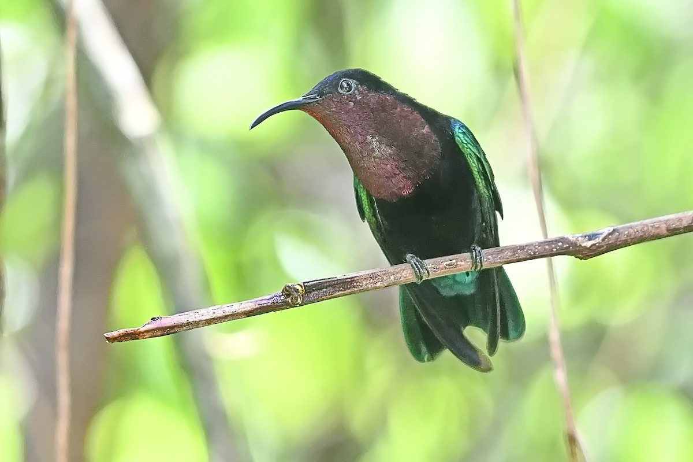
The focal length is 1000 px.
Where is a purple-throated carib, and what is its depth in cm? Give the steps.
Position in the image: (420, 208)
Opposite edges: (352, 69), (491, 366)
Apparent size = sqrt((491 - 352)**2 + (366 - 69)**2) = 328 px
Real size ~ 9.4 cm
Distance = focal length * real size / apparent size = 1000 * 9.4 / 328 = 28.7 cm
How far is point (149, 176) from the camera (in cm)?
34.6
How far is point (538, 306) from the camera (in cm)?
38.6
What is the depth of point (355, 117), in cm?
28.4
